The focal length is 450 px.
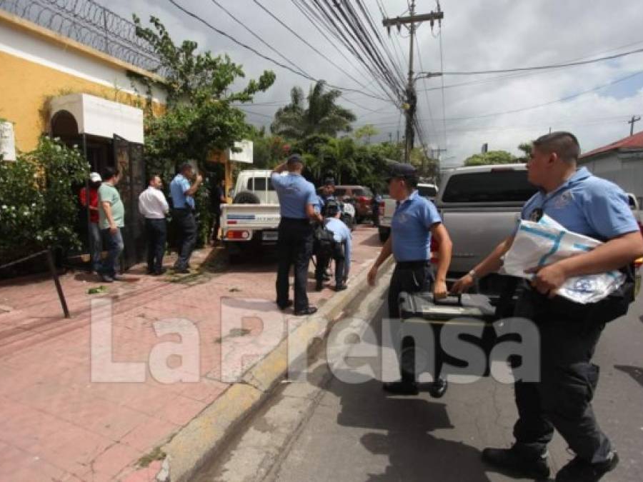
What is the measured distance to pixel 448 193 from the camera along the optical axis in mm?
6370

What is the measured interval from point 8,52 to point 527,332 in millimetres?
7812

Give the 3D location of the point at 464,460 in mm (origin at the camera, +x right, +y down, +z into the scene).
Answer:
(893, 1374, 2785)

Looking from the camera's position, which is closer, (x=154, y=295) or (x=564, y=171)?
(x=564, y=171)

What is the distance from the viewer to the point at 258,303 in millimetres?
5969

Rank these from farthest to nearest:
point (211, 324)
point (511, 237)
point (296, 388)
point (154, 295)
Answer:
1. point (154, 295)
2. point (211, 324)
3. point (296, 388)
4. point (511, 237)

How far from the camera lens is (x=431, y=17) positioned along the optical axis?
20.1 metres

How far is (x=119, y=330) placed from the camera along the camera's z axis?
185 inches

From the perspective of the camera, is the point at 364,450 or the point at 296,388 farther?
the point at 296,388

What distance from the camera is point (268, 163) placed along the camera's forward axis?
3047 cm

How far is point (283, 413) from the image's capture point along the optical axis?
11.3ft

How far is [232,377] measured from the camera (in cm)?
371

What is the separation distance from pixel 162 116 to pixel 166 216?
2.62m

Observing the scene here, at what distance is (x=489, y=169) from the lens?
19.6 ft

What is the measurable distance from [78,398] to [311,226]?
2.98 meters

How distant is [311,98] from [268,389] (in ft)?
83.7

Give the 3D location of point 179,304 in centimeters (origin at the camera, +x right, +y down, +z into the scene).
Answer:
(-181, 81, 574)

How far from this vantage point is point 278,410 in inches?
137

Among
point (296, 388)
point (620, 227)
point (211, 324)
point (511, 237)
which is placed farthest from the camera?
point (211, 324)

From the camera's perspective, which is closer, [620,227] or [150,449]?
[620,227]

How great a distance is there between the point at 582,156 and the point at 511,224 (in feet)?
96.8

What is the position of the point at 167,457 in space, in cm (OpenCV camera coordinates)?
(-90, 127, 263)

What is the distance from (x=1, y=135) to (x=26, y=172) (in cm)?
55
